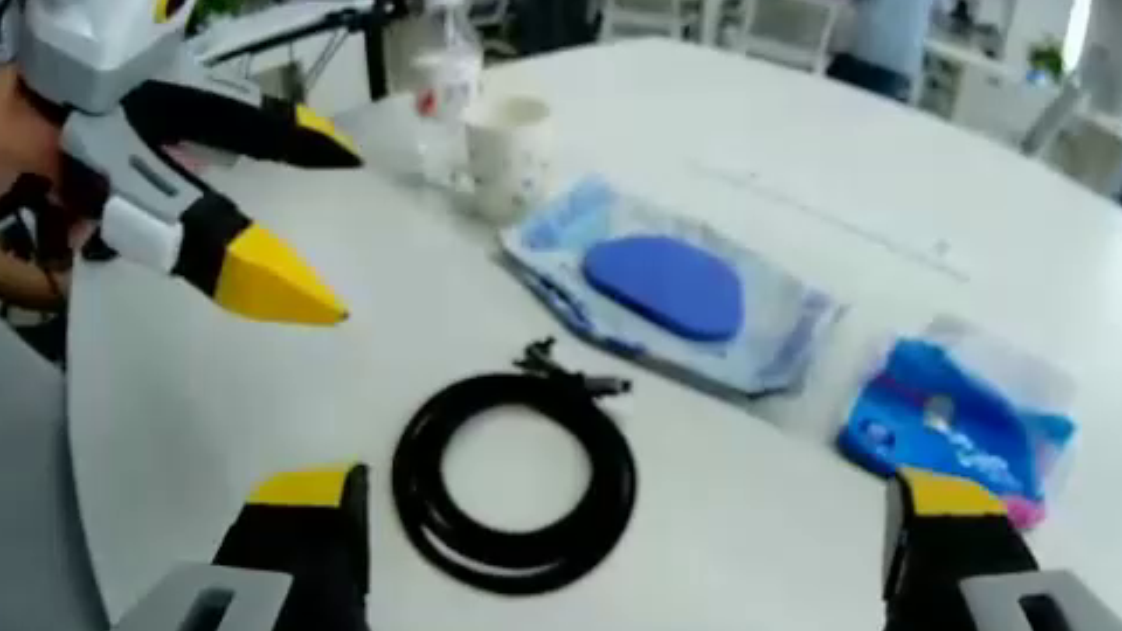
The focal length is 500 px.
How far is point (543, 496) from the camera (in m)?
0.196
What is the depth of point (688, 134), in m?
0.556
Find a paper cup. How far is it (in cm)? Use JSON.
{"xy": [527, 136], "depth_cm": 33.0}
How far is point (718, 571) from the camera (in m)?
0.169
